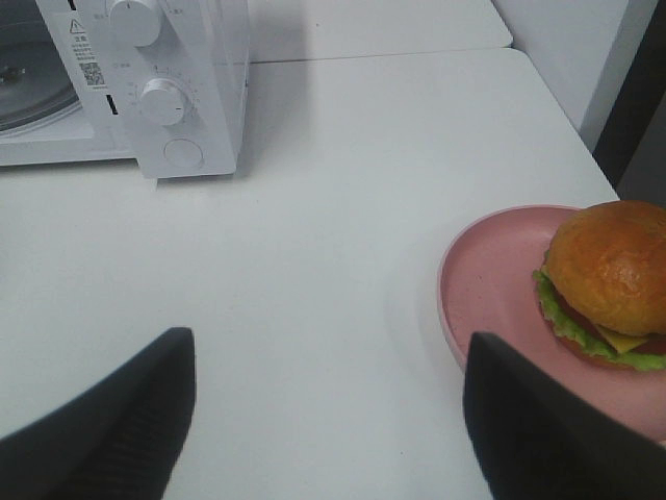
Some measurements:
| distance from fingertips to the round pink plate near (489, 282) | 330 millimetres |
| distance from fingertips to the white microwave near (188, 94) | 381 millimetres |
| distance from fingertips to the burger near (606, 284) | 279 millimetres |
